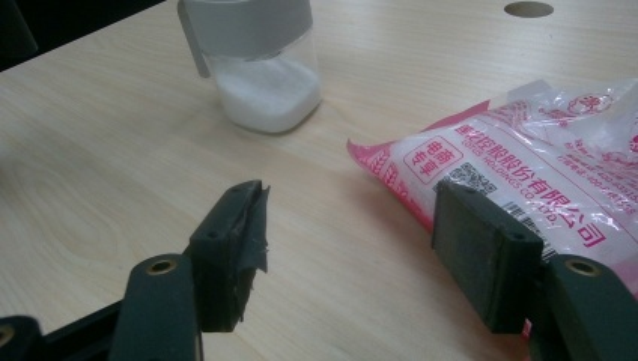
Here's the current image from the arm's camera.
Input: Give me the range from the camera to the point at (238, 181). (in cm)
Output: 23.7 centimetres.
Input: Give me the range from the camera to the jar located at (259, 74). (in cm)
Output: 23.1 centimetres.
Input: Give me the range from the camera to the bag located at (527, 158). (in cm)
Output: 14.7 centimetres.
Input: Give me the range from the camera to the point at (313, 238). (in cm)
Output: 19.5 centimetres.
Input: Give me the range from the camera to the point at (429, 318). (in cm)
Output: 15.5 centimetres.
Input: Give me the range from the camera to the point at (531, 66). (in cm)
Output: 29.1 centimetres.
